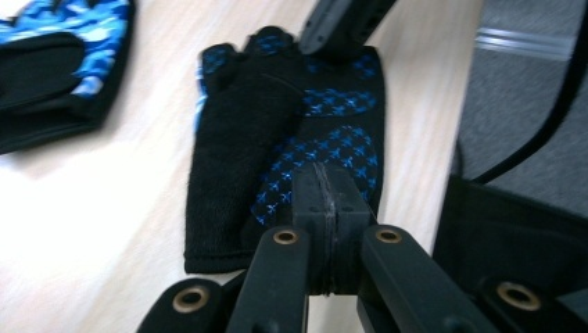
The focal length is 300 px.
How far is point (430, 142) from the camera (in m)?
0.13
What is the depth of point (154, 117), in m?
0.15
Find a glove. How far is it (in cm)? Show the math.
Position in the image: (293, 113)
Edge pixels: (195, 148), (382, 154)
Size in the image = sqrt((382 - 195)^2 + (154 - 148)^2) = 187 px
True size ≈ 7.6 cm
Depth = focal length * true size / size in the image = 300 * 7.6 / 187 = 12.2 cm
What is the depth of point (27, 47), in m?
0.16
